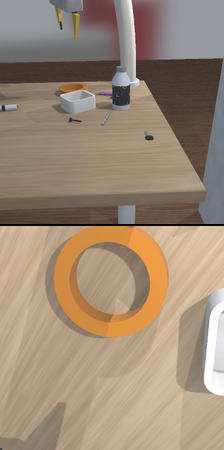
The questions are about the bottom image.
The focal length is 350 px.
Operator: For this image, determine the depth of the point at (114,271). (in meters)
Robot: Around 0.343 meters.
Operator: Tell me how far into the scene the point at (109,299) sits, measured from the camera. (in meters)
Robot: The point at (109,299) sits about 0.356 meters away.
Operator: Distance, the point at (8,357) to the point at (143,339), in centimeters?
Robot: It's about 15.9 centimeters.
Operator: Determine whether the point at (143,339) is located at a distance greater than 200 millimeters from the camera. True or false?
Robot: true
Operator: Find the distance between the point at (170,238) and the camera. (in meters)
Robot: Estimated at 0.322 meters.
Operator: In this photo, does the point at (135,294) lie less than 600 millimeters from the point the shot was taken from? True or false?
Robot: true
